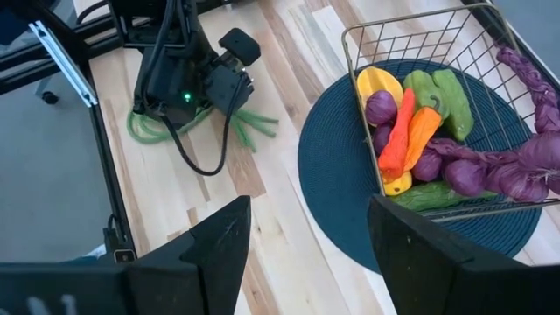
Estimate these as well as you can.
Which is nearer to the camera, would you say: the spot at pixel <538, 281> or the spot at pixel <45, 221>?
=> the spot at pixel <538, 281>
Give the depth of the spot at pixel <12, 157> relative to the camera.
=> 144.7 centimeters
what's the real distance the spot at pixel <12, 157> to the spot at pixel <538, 281>
=> 201.2 centimeters
